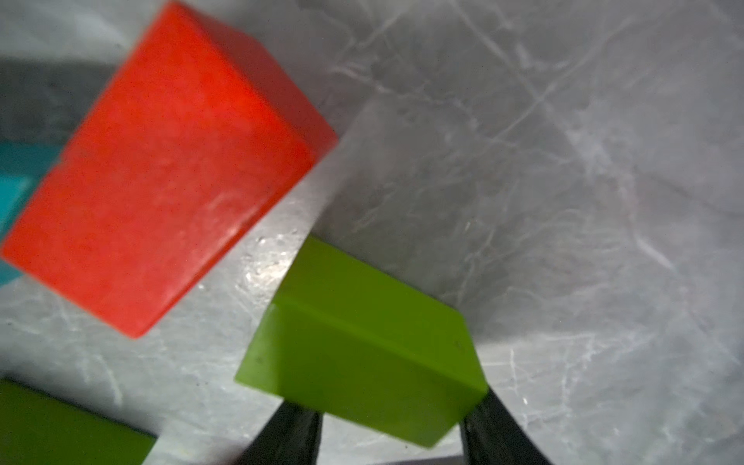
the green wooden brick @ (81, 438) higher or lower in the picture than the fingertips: lower
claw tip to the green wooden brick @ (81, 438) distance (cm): 12.1
